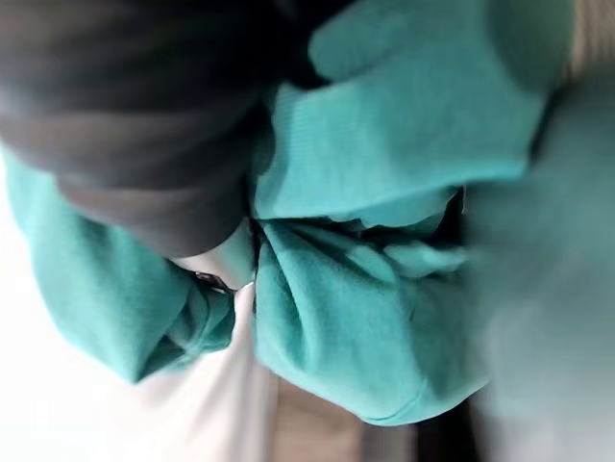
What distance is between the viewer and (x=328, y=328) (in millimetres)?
82

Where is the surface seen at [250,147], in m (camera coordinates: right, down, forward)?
(-0.012, -0.022, 0.068)

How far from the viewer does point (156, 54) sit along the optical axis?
0.045 m

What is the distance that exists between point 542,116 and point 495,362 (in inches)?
3.10

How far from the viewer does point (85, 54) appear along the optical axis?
41mm

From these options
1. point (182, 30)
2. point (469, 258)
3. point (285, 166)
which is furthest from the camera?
point (469, 258)

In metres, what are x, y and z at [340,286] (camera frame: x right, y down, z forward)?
(0.012, 0.012, 0.082)

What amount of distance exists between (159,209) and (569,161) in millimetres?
98

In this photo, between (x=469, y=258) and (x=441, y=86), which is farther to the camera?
(x=469, y=258)

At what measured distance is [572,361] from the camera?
0.078m

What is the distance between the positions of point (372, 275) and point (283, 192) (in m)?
0.037

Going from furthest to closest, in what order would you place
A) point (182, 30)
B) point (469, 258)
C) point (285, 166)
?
point (469, 258), point (285, 166), point (182, 30)

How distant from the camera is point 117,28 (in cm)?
4.0

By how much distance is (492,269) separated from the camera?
3.66 inches

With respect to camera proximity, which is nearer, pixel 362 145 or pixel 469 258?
pixel 362 145

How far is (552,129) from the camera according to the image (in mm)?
68

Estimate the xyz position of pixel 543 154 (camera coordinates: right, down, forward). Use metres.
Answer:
(0.060, -0.022, 0.071)

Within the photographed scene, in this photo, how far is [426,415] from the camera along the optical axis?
94 millimetres

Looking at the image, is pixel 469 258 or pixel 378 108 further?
pixel 469 258

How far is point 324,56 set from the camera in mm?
61

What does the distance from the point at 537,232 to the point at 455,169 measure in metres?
0.034

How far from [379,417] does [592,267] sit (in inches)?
2.80
